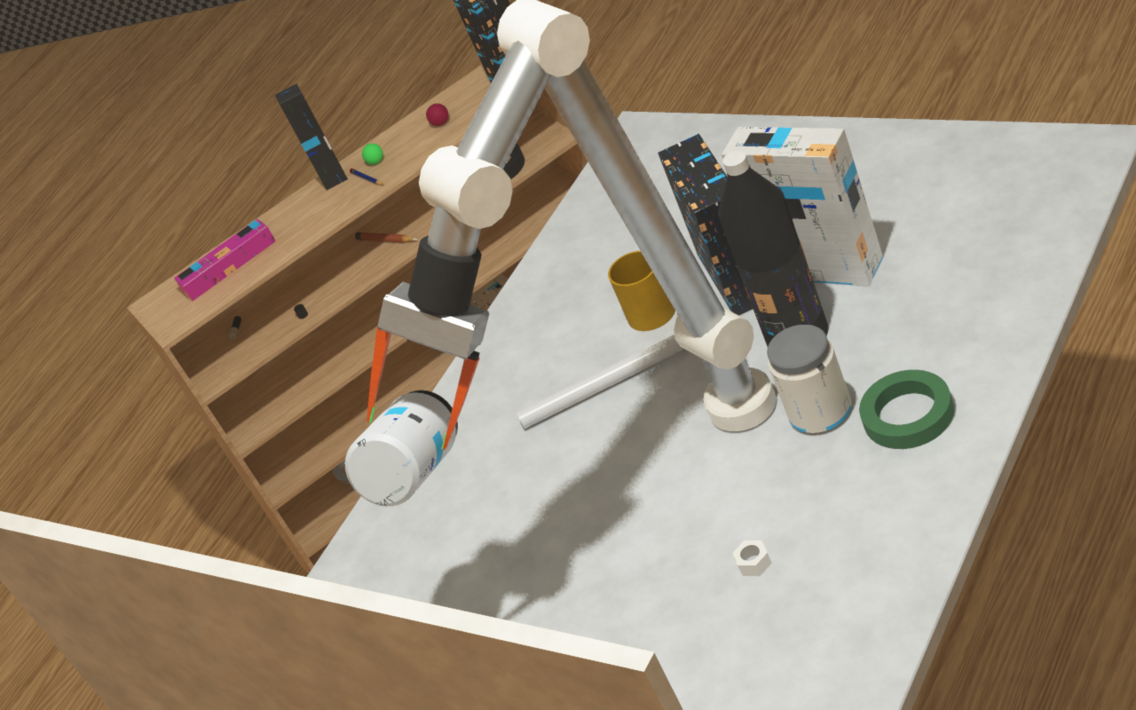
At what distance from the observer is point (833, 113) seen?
14.229ft

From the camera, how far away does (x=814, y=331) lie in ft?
7.522

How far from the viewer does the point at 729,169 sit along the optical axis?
228.5 centimetres

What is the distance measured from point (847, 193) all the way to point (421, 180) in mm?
700

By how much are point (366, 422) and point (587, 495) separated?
128.3 cm

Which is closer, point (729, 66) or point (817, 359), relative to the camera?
point (817, 359)

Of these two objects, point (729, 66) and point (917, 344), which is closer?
point (917, 344)

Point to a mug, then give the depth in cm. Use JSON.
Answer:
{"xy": [640, 293], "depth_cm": 254.9}

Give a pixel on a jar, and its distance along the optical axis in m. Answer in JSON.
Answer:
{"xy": [400, 448], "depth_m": 1.999}

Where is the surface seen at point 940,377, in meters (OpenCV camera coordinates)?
(0.470, 0.029, 2.300)

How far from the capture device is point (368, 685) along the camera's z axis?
1.783 metres

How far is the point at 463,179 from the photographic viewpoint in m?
1.907

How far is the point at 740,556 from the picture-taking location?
2.206 metres

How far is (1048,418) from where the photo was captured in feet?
11.218

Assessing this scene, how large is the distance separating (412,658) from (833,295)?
3.410ft

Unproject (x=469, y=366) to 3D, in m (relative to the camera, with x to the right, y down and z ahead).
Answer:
(-0.109, 0.013, 2.020)

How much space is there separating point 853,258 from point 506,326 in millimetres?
542

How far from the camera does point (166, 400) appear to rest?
14.498 ft

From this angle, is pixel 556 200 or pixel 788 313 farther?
pixel 556 200
